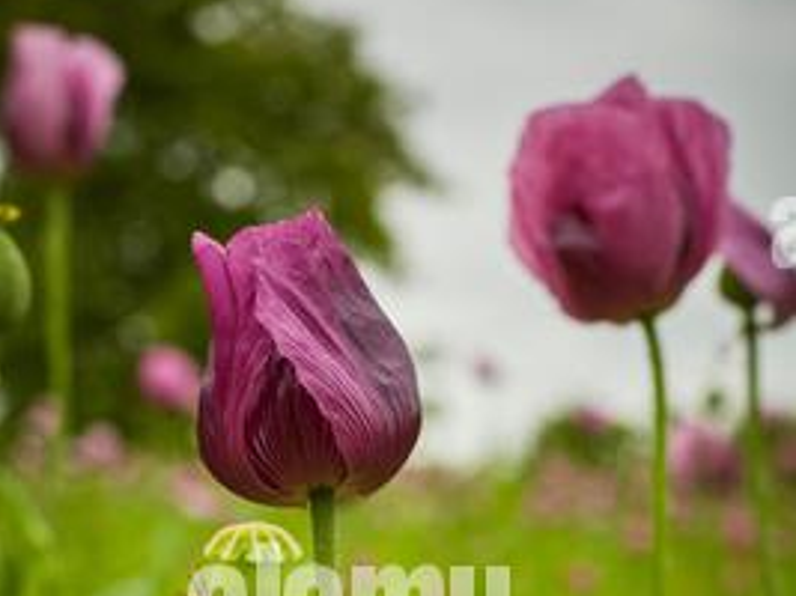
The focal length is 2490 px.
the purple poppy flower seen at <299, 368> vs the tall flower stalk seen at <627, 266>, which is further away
tall flower stalk
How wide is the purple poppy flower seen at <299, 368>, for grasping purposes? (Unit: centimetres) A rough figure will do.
5
